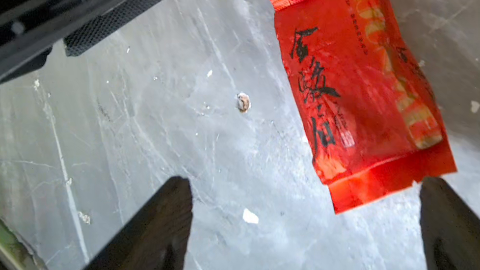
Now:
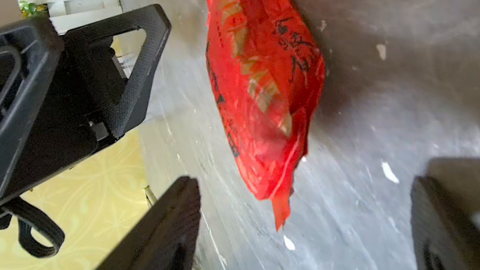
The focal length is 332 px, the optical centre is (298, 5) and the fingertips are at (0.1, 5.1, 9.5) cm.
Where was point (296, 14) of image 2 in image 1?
[405, 46]
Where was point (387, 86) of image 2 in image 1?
[466, 130]
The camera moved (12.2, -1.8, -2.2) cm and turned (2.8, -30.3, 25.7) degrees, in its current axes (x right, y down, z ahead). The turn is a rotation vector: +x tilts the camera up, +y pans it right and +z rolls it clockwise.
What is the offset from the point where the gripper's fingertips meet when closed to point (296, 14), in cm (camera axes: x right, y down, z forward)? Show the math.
Same point in image 1: (405, 46)
Lens distortion: small
With the camera's turn undone = (405, 46) rotated by (-2.8, 30.3, -25.7) degrees = (680, -40)
Disparity in x = 680 - 296 = 384 px
Pixels from centre = 680 - 298 = 382 px
Depth = (focal length · move right - pixels from centre · move ahead) / disparity = (332 · 12.2 - 382 · (-2.2)) / 384 = (4050.4 - (-840.4)) / 384 = 4890.8 / 384 = 12.7 cm
Right of the camera = (x - centre x) · depth / focal length = (296 - 298) · 12.7 / 332 = -0.1 cm
Down from the camera = (y - centre y) · depth / focal length = (14 - 5) · 12.7 / 332 = 0.3 cm
Offset = (right, down, depth) - fingertips = (-0.1, 0.3, 12.7) - (0.1, 5.1, 9.5) = (-0.2, -4.8, 3.2) cm
Is that point where the fingertips would close? no
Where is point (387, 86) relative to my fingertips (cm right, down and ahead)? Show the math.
Same point in image 1: (466, 130)
Lens distortion: small
With the camera's turn undone = (466, 130) rotated by (-2.8, 30.3, -25.7) degrees = (910, 38)
Disparity in x = 910 - 387 = 523 px
Pixels from centre = 910 - 298 = 612 px
Depth = (focal length · move right - pixels from centre · move ahead) / disparity = (332 · 12.2 - 612 · (-2.2)) / 523 = (4050.4 - (-1346.4)) / 523 = 5396.8 / 523 = 10.3 cm
Right of the camera ≈ 2.7 cm
Down from the camera ≈ 2.3 cm
Offset = (right, down, depth) - fingertips = (2.7, 2.3, 10.3) - (0.1, 5.1, 9.5) = (2.6, -2.8, 0.8) cm
Is that point where the fingertips would close? no
